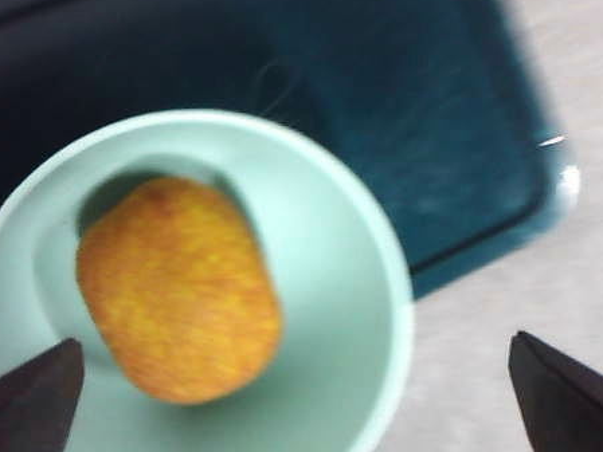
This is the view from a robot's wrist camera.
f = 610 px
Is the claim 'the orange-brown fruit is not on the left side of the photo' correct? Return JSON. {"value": "no"}
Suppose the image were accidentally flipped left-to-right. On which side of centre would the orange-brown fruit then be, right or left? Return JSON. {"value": "right"}
